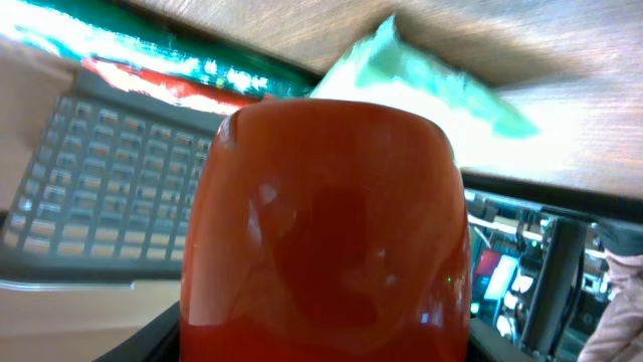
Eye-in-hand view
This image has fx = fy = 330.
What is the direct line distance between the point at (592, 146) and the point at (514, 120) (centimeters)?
The direct distance between the point at (592, 146) and the point at (514, 120) works out to 7.9 cm.
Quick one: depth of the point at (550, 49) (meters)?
Looking through the camera, the point at (550, 49) is about 0.090 m away.
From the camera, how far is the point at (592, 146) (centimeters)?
Relative to the camera, the point at (592, 146) sits at a depth of 15.8 cm.
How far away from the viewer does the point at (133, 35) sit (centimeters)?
Looking through the camera, the point at (133, 35) is about 15.2 cm away.
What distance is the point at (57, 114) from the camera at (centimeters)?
The distance from the camera to the point at (57, 114) is 42.0 cm.
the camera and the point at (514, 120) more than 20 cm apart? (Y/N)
N
